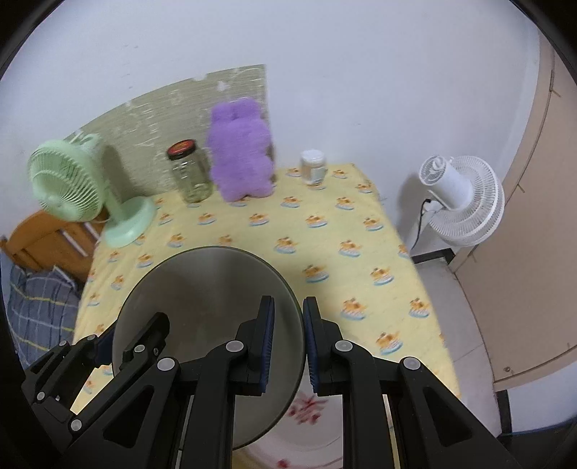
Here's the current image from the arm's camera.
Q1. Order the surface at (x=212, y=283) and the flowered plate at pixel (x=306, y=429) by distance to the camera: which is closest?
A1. The surface at (x=212, y=283).

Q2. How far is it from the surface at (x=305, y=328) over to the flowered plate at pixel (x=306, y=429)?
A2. About 20.8 cm.

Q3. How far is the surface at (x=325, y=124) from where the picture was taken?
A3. About 48.2 cm.

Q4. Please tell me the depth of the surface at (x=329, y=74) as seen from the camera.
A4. About 37.9 cm.

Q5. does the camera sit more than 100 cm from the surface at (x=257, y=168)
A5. No.

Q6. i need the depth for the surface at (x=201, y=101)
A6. About 38.6 cm.

